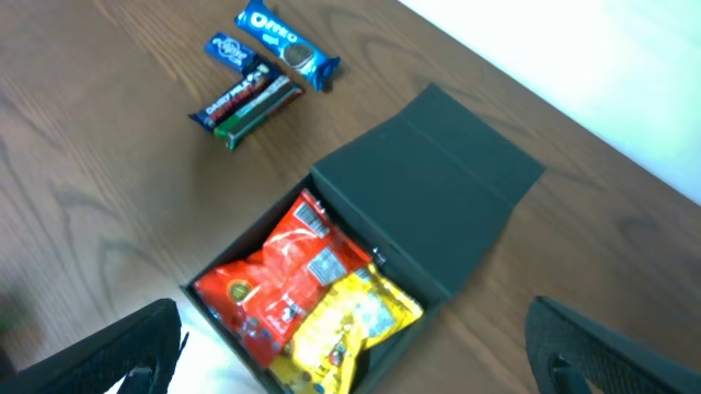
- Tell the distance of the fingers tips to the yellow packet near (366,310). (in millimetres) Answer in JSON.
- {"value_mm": 296}
